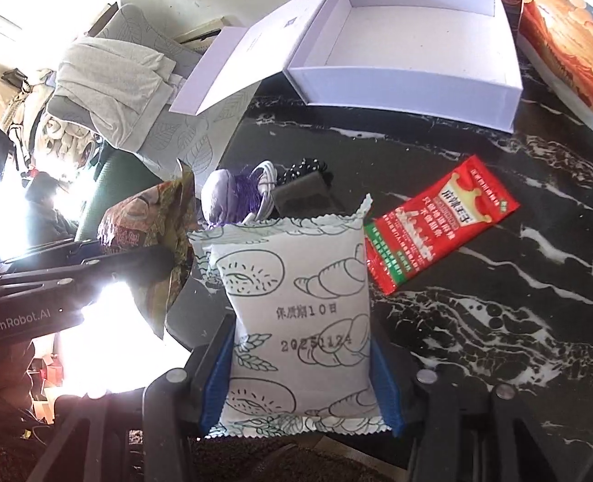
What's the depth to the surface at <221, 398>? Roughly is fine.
3 inches
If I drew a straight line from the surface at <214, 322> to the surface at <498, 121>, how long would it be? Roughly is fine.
14 inches
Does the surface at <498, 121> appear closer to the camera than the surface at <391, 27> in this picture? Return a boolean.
True
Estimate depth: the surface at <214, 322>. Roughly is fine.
12 inches
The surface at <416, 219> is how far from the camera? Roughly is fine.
8 inches
